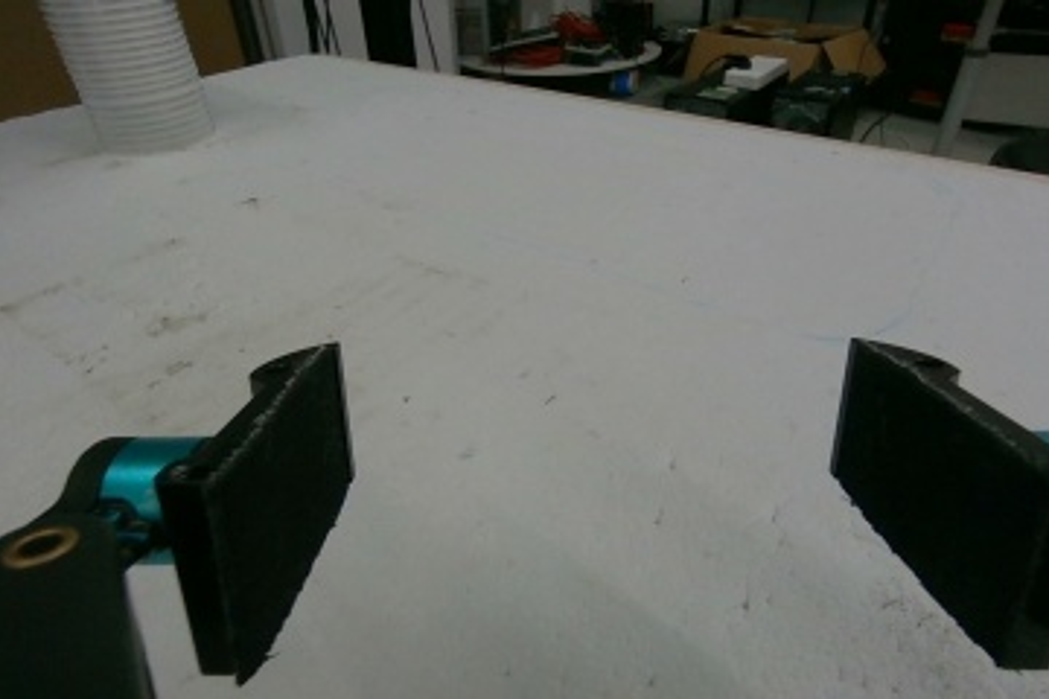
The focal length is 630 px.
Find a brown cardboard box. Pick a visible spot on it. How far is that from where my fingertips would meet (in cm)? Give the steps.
Where the fingertips would meet: pixel (573, 397), depth ~ 11.2 cm
Brown cardboard box: pixel (834, 48), depth ~ 146.4 cm
Ahead = object depth - fingertip depth = 146.4 - 11.2 = 135.2 cm
Right of the fingertips ~ 72.1 cm
Down from the fingertips ~ -71.5 cm
Distance = sqrt(ahead**2 + right**2 + down**2) = sqrt(135.2**2 + 72.1**2 + (-71.5)**2) = 169.1 cm
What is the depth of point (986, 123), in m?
1.829
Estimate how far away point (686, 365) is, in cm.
20.1
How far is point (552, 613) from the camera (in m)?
0.135
